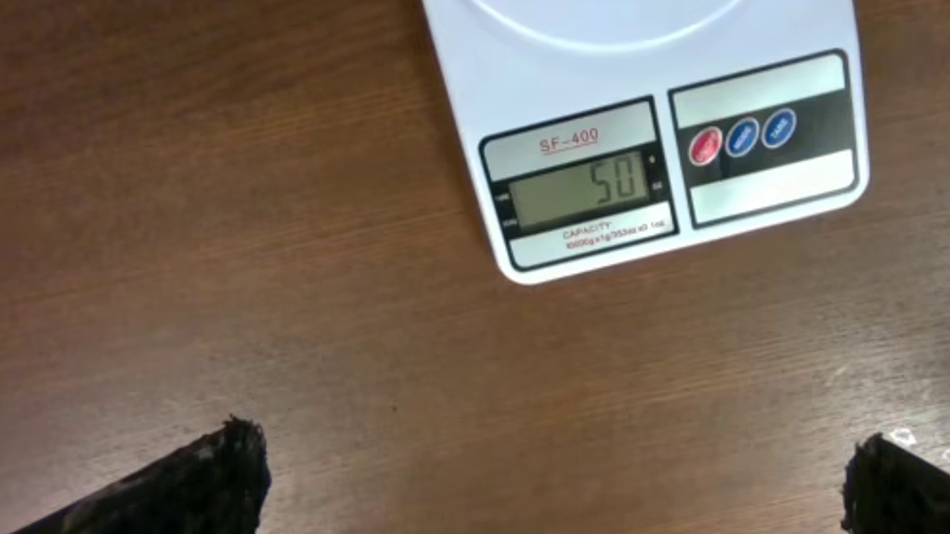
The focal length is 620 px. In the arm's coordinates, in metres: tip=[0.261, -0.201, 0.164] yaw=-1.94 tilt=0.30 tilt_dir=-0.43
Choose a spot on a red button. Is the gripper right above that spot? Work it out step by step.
Red button: pixel (709, 140)
Spot straight below the gripper: (558, 271)
Offset right in the image ≈ 0.058 m
Offset up in the image ≈ 0.053 m
Image right, in the arm's axes = (cos(yaw), sin(yaw)) = (cos(-1.94), sin(-1.94)) = (-0.361, -0.933)
Image up, in the arm's axes = (-sin(yaw), cos(yaw)) = (0.933, -0.361)
Move = offset right × image right + offset up × image up = 0.058 × (-0.361, -0.933) + 0.053 × (0.933, -0.361) = (0.029, -0.073) m
Goal = tip + move = (0.261, -0.201) + (0.029, -0.073) = (0.290, -0.274) m
Length of the move = √(0.029² + (-0.073)²) = 0.079 m
Lined up (within 0.02 m)? 0.079 ≥ 0.02, so no
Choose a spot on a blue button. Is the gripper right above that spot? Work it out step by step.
Blue button: pixel (782, 123)
Spot straight below the gripper: (558, 271)
Offset right in the image ≈ 0.085 m
Offset up in the image ≈ 0.060 m
Image right, in the arm's axes = (cos(yaw), sin(yaw)) = (cos(-1.94), sin(-1.94)) = (-0.361, -0.933)
Image up, in the arm's axes = (-sin(yaw), cos(yaw)) = (0.933, -0.361)
Move = offset right × image right + offset up × image up = 0.085 × (-0.361, -0.933) + 0.060 × (0.933, -0.361) = (0.025, -0.101) m
Goal = tip + move = (0.261, -0.201) + (0.025, -0.101) = (0.286, -0.302) m
Length of the move = √(0.025² + (-0.101)²) = 0.104 m
Lined up (within 0.02 m)? 0.104 ≥ 0.02, so no
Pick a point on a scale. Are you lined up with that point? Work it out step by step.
Scale: pixel (657, 96)
Spot straight below the gripper: (558, 271)
Offset right in the image ≈ 0.037 m
Offset up in the image ≈ 0.069 m
Image right, in the arm's axes = (cos(yaw), sin(yaw)) = (cos(-1.94), sin(-1.94)) = (-0.361, -0.933)
Image up, in the arm's axes = (-sin(yaw), cos(yaw)) = (0.933, -0.361)
Move = offset right × image right + offset up × image up = 0.037 × (-0.361, -0.933) + 0.069 × (0.933, -0.361) = (0.051, -0.059) m
Goal = tip + move = (0.261, -0.201) + (0.051, -0.059) = (0.312, -0.260) m
Length of the move = √(0.051² + (-0.059)²) = 0.078 m
Lined up (within 0.02 m)? 0.078 ≥ 0.02, so no
